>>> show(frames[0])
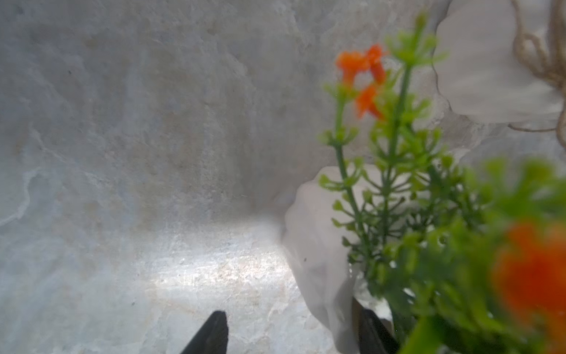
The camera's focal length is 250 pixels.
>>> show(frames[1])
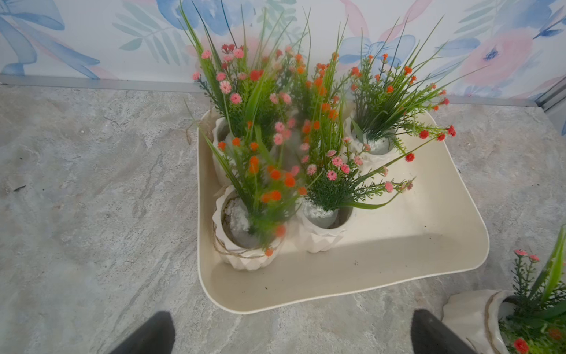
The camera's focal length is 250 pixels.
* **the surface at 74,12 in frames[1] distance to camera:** 0.364m.
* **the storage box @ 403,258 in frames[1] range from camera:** 0.357m.
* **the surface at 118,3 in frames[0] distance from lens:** 0.132m.
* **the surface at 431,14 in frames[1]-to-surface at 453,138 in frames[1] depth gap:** 0.072m.
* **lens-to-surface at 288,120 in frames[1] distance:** 0.259m.
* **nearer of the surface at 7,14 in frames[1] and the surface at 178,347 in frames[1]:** The surface at 178,347 in frames[1].
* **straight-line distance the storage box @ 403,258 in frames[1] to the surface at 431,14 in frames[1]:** 0.380m.
